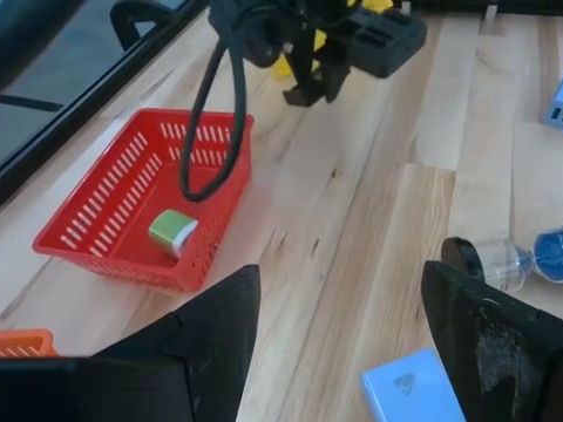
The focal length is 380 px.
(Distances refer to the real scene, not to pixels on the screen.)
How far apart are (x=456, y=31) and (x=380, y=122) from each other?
7.71 inches

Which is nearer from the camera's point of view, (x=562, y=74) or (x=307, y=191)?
(x=307, y=191)

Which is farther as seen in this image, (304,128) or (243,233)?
(304,128)

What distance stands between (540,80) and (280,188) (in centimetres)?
29.3

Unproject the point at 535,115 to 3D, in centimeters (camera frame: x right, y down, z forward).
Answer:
(24.2, -9.1, 34.2)

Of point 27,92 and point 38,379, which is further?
point 27,92

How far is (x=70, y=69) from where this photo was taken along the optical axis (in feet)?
7.750

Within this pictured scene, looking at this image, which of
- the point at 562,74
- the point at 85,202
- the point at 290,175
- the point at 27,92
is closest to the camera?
the point at 85,202

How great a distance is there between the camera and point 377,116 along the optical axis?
37.8 centimetres

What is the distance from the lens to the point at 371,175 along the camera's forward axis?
1.081 ft

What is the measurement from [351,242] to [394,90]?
19.8 centimetres

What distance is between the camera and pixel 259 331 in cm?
26.0

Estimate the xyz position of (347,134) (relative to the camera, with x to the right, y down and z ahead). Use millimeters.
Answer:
(65, -75, 368)

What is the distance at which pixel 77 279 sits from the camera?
313 millimetres

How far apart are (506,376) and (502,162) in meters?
0.299

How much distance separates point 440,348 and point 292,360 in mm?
168

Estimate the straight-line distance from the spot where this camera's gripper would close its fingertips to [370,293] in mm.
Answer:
165

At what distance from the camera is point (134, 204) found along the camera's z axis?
1.122 ft

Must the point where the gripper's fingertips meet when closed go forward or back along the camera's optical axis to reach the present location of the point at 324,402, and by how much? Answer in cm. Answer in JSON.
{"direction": "forward", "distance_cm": 11.6}

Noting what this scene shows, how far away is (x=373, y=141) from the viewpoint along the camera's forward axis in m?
0.356

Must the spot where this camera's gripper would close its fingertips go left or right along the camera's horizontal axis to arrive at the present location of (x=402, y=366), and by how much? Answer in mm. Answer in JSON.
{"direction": "right", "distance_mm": 49}

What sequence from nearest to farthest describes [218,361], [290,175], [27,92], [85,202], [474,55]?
[218,361] → [85,202] → [290,175] → [474,55] → [27,92]

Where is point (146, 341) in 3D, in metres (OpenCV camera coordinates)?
(-0.022, 0.021, 0.064)

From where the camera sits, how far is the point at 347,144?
0.359 meters

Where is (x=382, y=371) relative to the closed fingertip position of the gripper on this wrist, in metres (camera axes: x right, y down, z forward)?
(0.037, 0.068, 0.096)

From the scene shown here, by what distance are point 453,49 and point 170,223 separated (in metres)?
0.371

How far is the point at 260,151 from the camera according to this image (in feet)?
1.223
